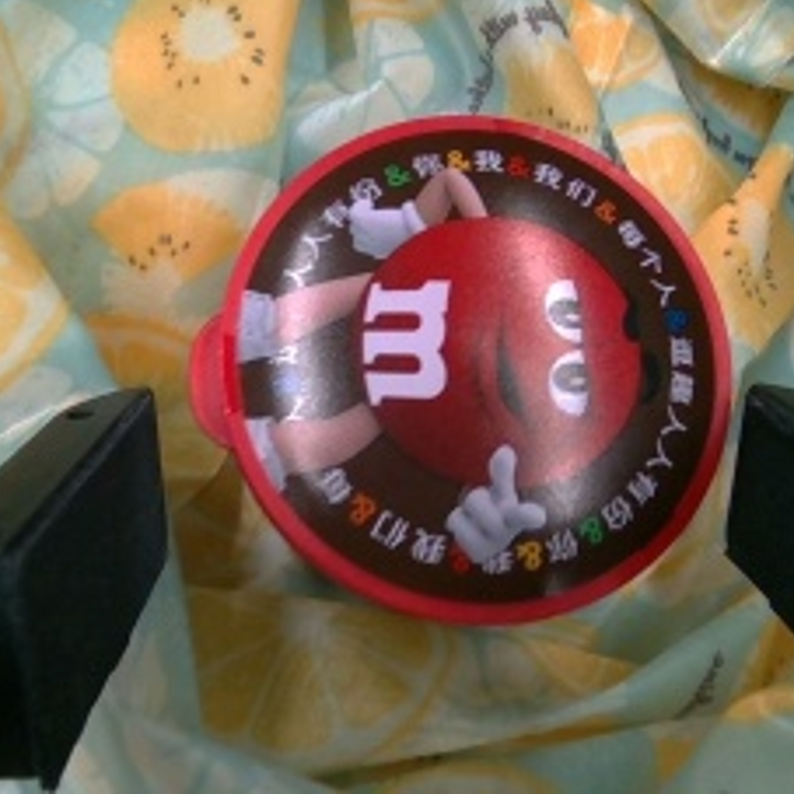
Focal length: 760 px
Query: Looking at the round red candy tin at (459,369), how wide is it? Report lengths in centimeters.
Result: 6.0
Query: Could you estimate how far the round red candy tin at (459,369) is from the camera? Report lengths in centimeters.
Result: 8.7
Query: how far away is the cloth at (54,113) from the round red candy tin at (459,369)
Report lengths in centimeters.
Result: 11.5
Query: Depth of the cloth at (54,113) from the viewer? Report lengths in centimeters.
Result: 15.6
